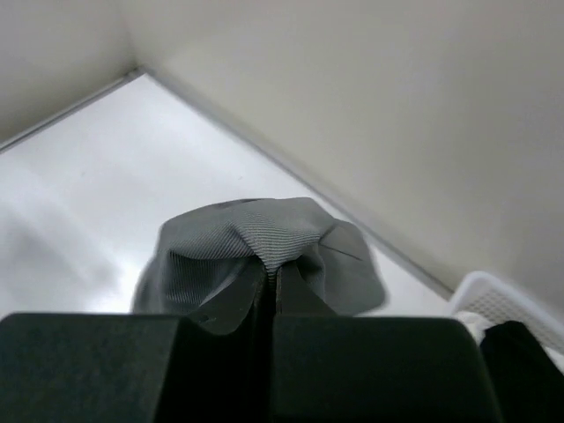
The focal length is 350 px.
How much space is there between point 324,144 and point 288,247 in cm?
56.1

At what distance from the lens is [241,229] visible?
12.2 centimetres

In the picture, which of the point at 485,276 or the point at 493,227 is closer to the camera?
the point at 493,227

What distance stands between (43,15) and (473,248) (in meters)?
0.93

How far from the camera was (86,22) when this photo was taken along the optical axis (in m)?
0.75

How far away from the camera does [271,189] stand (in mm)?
756

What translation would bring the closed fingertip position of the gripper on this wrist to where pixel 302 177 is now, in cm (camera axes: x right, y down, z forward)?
(3.5, -9.0, 63.4)

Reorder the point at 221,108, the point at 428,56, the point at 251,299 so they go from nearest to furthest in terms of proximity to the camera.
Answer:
the point at 251,299 → the point at 428,56 → the point at 221,108

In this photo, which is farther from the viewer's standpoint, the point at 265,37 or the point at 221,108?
the point at 221,108

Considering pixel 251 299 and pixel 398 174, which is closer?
pixel 251 299

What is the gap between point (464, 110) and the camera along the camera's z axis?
435 millimetres

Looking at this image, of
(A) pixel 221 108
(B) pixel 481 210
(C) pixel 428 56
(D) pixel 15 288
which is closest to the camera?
(C) pixel 428 56

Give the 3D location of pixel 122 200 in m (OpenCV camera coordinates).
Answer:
(-0.338, -0.017, 0.693)

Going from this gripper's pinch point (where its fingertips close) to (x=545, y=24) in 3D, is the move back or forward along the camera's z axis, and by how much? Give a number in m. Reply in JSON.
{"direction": "forward", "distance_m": 0.177}

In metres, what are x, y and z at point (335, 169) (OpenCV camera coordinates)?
(0.091, -0.079, 0.693)

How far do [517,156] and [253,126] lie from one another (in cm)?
52.1

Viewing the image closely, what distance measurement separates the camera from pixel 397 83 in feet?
1.54

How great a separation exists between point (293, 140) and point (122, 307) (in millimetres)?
448

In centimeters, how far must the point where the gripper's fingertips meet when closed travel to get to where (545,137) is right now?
40.1

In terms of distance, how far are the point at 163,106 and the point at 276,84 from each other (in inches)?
13.66

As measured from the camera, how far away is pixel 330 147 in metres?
0.66

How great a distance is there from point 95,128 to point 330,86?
0.55 metres

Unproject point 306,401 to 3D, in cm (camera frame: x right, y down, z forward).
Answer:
(0.1, 1.6, 2.9)

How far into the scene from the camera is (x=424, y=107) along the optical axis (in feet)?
1.54

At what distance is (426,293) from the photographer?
68.5cm

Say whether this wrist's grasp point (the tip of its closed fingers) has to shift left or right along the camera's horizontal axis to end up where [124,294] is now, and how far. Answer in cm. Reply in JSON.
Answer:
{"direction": "left", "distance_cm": 28.4}

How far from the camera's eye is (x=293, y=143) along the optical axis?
2.378 ft
